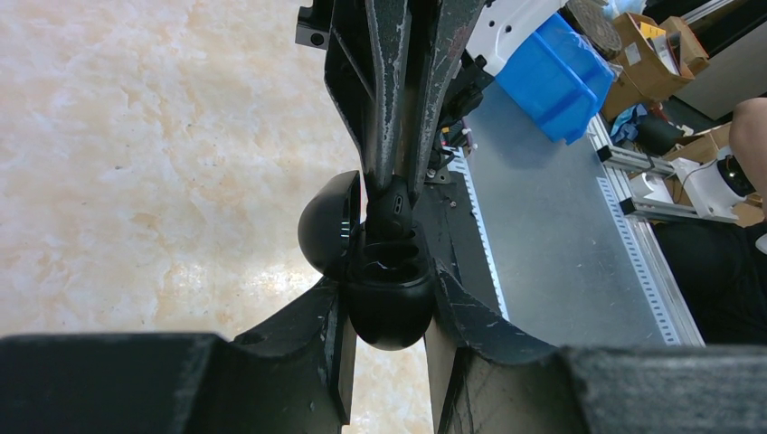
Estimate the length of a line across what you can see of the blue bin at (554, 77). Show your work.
Physical span ≈ 18.2 cm
Opposite edges: (527, 112), (593, 50)
Span in the image = √((593 - 527)² + (112 - 50)²) = 91 px
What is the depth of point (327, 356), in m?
0.075
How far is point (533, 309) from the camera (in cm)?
53.1
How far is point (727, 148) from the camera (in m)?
0.888
